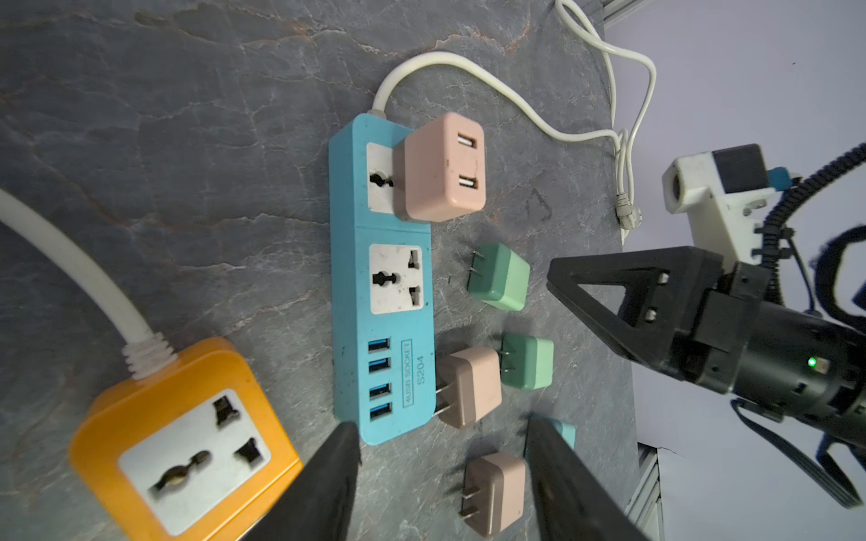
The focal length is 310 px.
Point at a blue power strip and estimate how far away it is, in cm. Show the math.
Location: (383, 344)
Endpoints: (332, 280), (431, 278)
Apparent size = √((431 − 332)² + (280 − 278)²) = 99 px
Real size ≈ 5.6 cm
Distance = focal length × real size ÷ apparent size = 310 × 5.6 ÷ 99 = 17.5 cm
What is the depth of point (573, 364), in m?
0.356
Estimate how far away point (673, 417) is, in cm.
52.7
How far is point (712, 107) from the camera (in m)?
0.430
